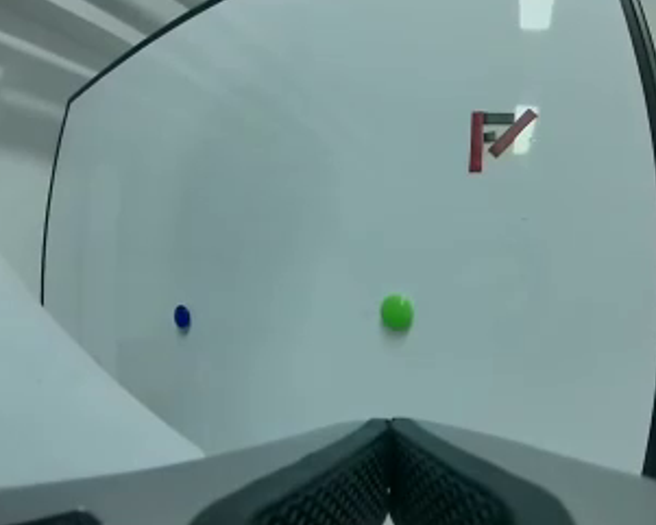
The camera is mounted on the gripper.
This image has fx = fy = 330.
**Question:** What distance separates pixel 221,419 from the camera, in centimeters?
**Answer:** 39.1 cm.

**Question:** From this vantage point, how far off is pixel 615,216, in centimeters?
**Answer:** 19.4 cm.

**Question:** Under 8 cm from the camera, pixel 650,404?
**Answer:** No.

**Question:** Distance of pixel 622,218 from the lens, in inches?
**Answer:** 7.6 in.

